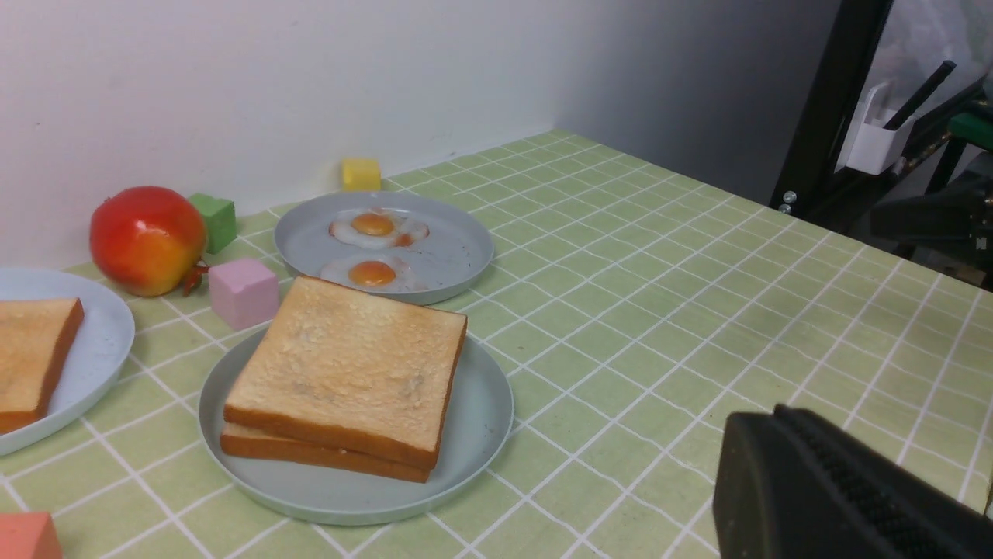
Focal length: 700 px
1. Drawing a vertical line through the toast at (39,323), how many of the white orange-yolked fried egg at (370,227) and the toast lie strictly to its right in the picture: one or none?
one
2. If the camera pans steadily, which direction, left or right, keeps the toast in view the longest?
left
